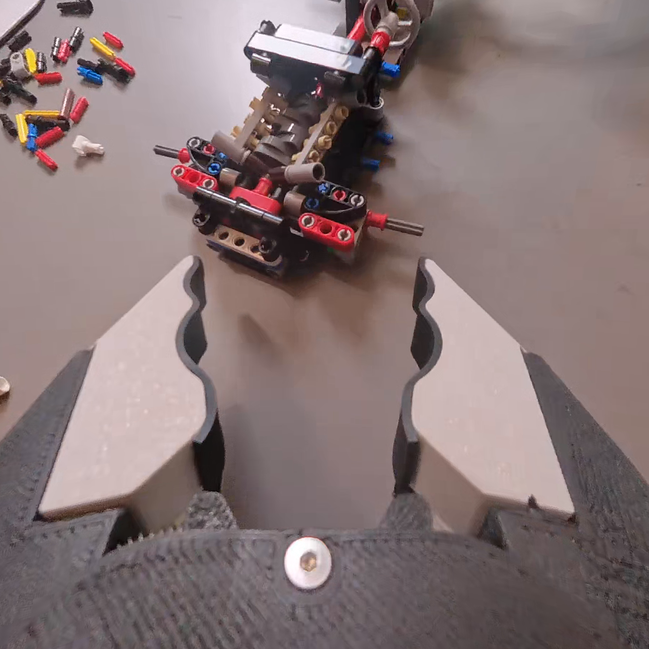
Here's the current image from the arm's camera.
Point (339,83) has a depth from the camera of 5.6 in.
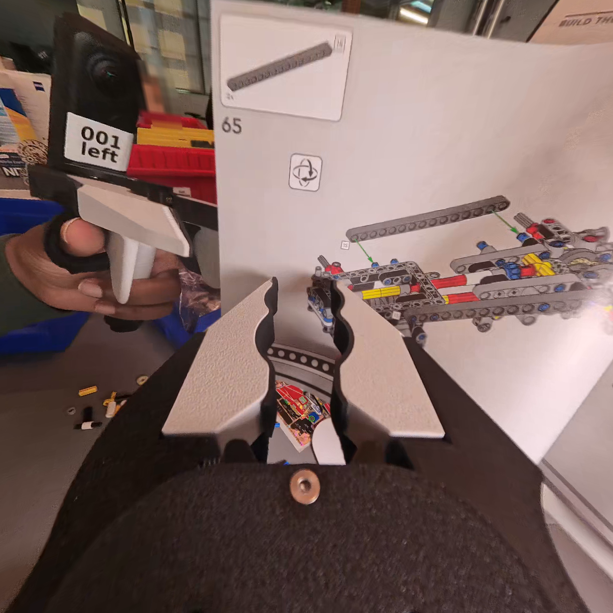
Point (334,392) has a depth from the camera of 2.9 in.
